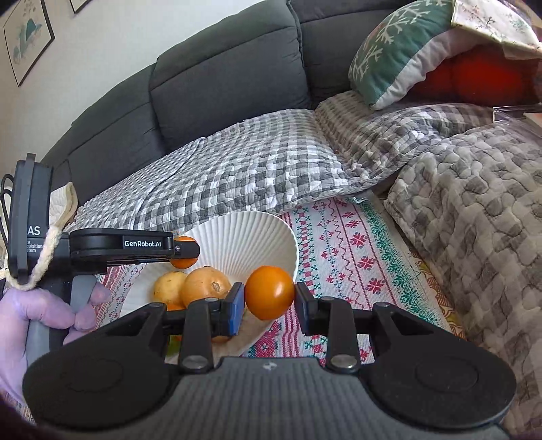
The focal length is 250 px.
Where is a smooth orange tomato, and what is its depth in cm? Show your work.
Pixel: (270, 296)
Edges: (269, 266), (269, 320)
Size in the image = 320 - 266 = 54 px
Actual size ≈ 3.2 cm
Distance from the camera = focal length × actual size / size in the image = 250 × 3.2 / 54 = 14.8 cm
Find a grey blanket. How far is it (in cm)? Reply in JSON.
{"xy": [474, 210], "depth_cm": 14.7}
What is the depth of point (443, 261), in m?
0.18
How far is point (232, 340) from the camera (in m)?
0.18
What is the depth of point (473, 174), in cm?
16.0
